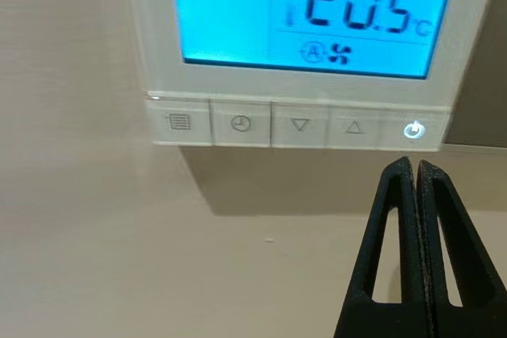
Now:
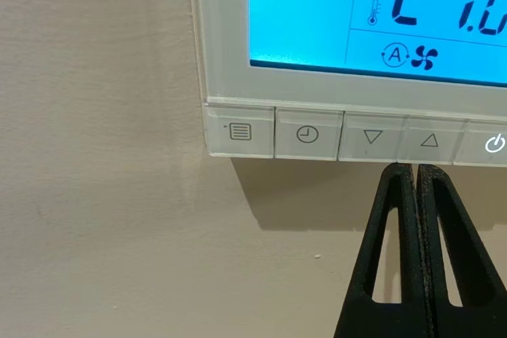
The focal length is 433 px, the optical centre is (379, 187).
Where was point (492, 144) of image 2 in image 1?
[410, 130]
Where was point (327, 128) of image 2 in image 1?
[258, 117]
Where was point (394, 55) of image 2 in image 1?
[312, 52]
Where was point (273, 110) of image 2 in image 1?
[208, 102]
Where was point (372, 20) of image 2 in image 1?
[289, 22]
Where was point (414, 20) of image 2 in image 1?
[326, 22]
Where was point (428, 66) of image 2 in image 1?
[343, 61]
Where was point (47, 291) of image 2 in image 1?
[14, 277]
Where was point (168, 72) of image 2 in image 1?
[116, 70]
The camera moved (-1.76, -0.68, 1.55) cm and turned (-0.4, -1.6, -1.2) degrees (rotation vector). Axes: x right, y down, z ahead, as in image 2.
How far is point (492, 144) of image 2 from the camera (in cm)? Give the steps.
Match in image 1: (410, 130)
Lens distortion: small
With the camera's turn undone = (410, 130) rotated by (0.4, 1.6, 1.2) degrees = (423, 128)
Shift in x = 423 - 492 = -69 px
Pixels from centre = 423 - 379 = 44 px
Depth = (focal length * move right - pixels from centre * move ahead) / shift = (433 * (-1.76) - 44 * 1.55) / (-69) = (-762.08 - 68.2) / (-69) = -830.28 / (-69) = 12.0 cm
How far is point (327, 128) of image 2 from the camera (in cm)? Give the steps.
Match in image 1: (258, 117)
Lens distortion: small
With the camera's turn undone = (258, 117) rotated by (0.4, 1.6, 1.2) degrees = (272, 112)
Shift in x = 272 - 327 = -55 px
Pixels from centre = 272 - 379 = -107 px
Depth = (focal length * move right - pixels from centre * move ahead) / shift = (433 * (-1.76) - (-107) * 1.55) / (-55) = (-762.08 - (-165.85)) / (-55) = -596.23 / (-55) = 10.8 cm
